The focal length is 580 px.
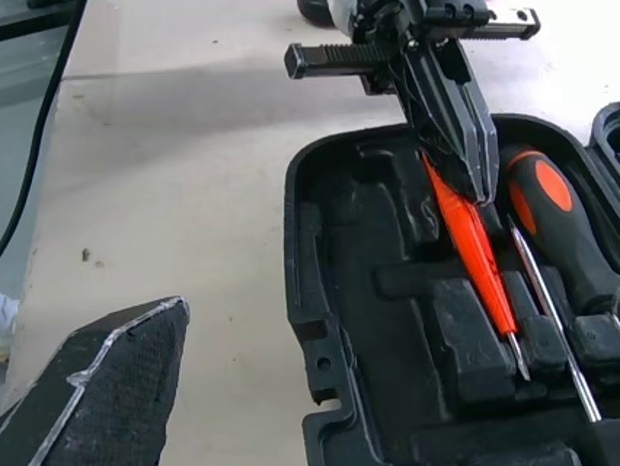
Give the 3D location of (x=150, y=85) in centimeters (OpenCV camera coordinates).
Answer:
(-9.5, -8.9, 35.2)

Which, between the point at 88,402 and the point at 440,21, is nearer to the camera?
the point at 88,402

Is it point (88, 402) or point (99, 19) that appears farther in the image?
point (99, 19)

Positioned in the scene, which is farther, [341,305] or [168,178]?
[168,178]

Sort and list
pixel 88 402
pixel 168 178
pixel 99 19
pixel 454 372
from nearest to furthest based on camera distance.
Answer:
1. pixel 88 402
2. pixel 454 372
3. pixel 168 178
4. pixel 99 19

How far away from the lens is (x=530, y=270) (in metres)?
0.216

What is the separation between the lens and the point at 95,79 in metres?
0.362

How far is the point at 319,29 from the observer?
0.376 meters

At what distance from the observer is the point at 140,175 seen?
0.982 feet

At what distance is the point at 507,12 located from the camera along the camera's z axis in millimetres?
255

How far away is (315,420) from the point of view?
180 millimetres

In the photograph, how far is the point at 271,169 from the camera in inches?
11.49

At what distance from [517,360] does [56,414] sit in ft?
0.540

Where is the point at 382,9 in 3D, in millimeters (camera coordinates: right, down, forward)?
(30, -92, 238)

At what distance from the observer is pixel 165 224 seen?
10.82 inches

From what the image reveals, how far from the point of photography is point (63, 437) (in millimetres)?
62

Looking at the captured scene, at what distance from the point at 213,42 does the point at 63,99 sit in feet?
0.323

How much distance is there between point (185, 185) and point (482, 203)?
14.5 centimetres

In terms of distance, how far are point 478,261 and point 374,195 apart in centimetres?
6.0

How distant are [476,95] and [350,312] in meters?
0.104

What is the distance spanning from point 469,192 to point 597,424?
9.8 cm

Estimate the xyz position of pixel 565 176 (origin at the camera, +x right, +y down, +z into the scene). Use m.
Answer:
(0.113, -0.025, 0.248)

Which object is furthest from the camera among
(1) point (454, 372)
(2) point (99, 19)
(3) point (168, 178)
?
(2) point (99, 19)
